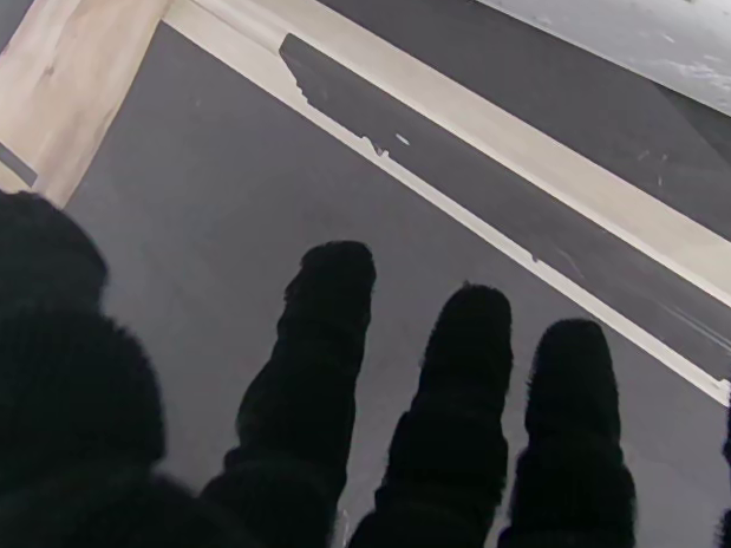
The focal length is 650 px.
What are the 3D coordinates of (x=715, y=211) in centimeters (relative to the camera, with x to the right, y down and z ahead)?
(24.1, -4.3, 45.3)

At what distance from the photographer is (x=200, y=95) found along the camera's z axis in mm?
634

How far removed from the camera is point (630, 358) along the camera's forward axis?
480mm

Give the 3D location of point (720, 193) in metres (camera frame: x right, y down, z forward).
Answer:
(0.243, -0.056, 0.449)

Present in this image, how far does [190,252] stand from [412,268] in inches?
8.71

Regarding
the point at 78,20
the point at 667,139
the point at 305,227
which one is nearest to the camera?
the point at 667,139

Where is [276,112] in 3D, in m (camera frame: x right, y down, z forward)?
(-0.084, -0.153, 0.600)

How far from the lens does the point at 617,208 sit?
18.85 inches

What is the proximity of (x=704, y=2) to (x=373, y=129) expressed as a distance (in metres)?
0.30

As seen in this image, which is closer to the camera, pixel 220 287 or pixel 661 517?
pixel 661 517

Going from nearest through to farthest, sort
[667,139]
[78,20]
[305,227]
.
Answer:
1. [667,139]
2. [305,227]
3. [78,20]

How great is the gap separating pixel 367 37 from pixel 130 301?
341 millimetres

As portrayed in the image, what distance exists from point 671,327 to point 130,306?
480mm

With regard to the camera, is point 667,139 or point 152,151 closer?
point 667,139

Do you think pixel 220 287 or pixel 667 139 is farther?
pixel 220 287

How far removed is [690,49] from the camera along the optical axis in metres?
0.36

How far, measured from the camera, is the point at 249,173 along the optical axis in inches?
23.76

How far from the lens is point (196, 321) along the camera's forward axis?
1.988ft

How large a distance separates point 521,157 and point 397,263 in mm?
132

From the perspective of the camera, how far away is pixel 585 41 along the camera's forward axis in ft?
1.43

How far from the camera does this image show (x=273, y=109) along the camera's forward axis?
602 millimetres

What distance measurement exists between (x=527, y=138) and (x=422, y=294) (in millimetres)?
150

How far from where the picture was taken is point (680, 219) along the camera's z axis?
459mm
